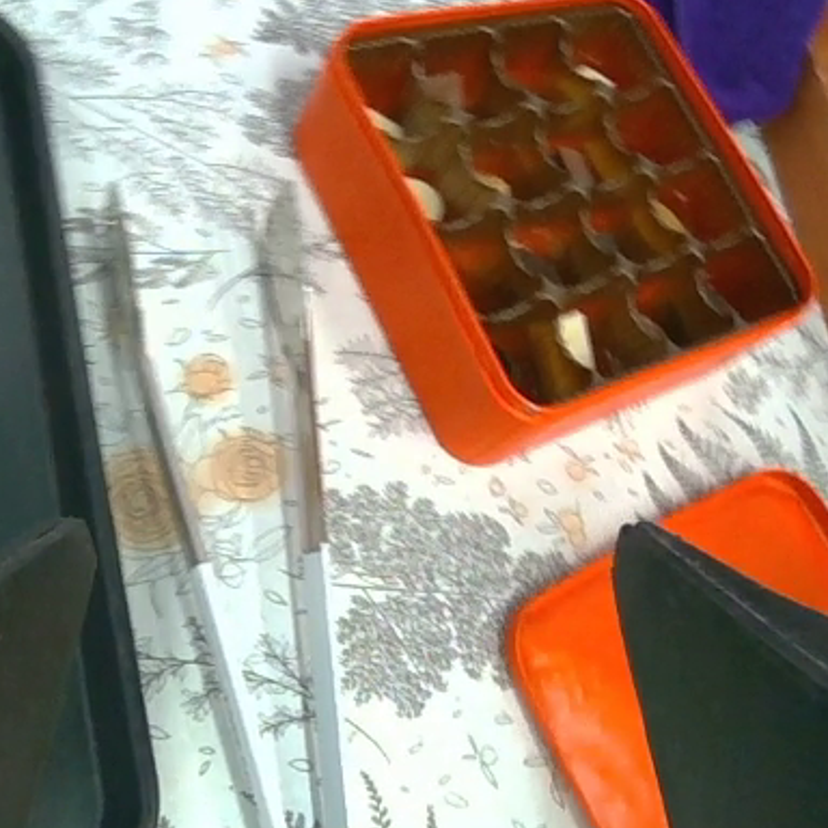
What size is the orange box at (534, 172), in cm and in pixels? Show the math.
Real size: about 19.1 cm
Edge pixels: (454, 9), (645, 398)
Apparent size = sqrt((645 - 454)^2 + (398 - 9)^2) = 433 px
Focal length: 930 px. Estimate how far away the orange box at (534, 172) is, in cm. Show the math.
Depth = focal length * real size / apparent size = 930 * 19.1 / 433 = 41.0 cm
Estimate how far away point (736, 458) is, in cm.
44.2
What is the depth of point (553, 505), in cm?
39.7
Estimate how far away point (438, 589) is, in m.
0.366
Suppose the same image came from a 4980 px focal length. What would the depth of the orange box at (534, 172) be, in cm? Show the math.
Depth = focal length * real size / apparent size = 4980 * 19.1 / 433 = 219.7 cm
